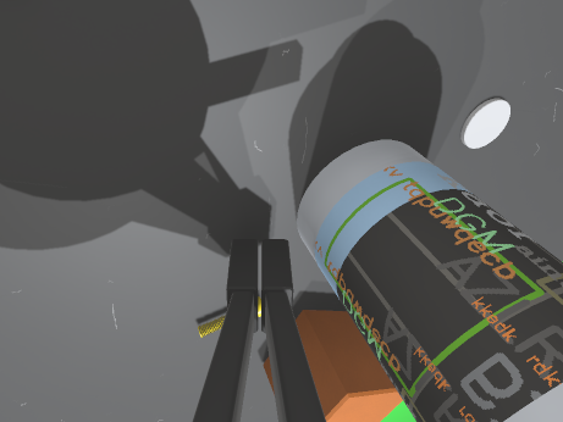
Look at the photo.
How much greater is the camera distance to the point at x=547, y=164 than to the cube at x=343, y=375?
2.4 cm
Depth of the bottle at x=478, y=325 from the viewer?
8.6 cm
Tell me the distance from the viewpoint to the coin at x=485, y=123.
14.7 cm
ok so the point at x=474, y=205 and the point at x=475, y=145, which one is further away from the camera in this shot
the point at x=475, y=145
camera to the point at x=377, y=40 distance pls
10.9 cm
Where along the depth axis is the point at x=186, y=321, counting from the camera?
15.5 cm
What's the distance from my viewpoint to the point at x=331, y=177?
12.8 cm
